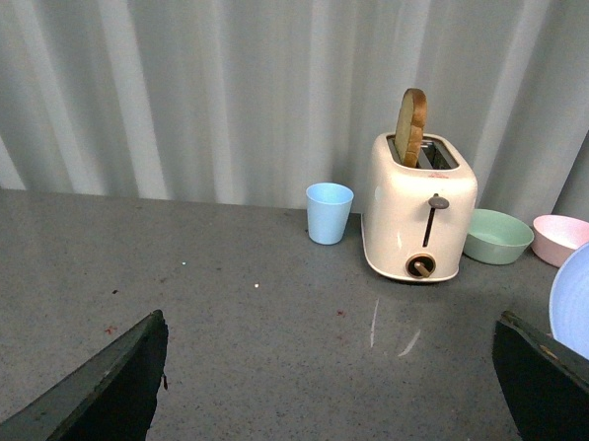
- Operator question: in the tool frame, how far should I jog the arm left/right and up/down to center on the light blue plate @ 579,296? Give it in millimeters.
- To line the gripper up with the light blue plate @ 579,296 in its own frame, it should move 244 mm to the right and 144 mm down.
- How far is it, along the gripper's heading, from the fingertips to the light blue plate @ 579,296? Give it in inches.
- Roughly 7.7 in.
